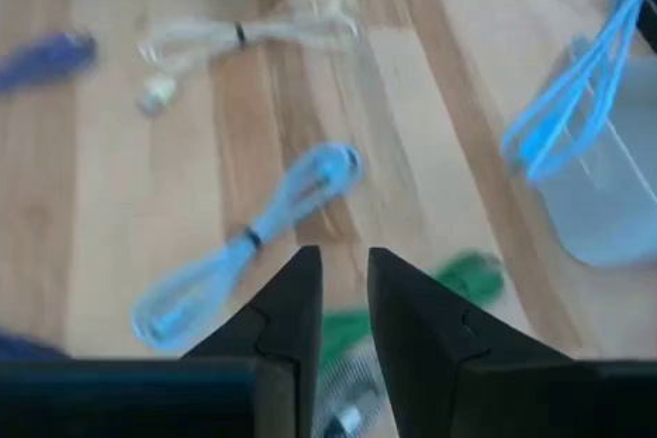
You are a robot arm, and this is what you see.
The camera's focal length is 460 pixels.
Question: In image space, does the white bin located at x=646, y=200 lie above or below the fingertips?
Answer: above

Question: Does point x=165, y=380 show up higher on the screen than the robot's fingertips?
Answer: no

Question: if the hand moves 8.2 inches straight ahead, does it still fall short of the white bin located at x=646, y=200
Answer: no

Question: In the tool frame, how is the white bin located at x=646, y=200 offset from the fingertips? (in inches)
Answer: right: 6.6 inches, down: 1.3 inches, forward: 4.9 inches

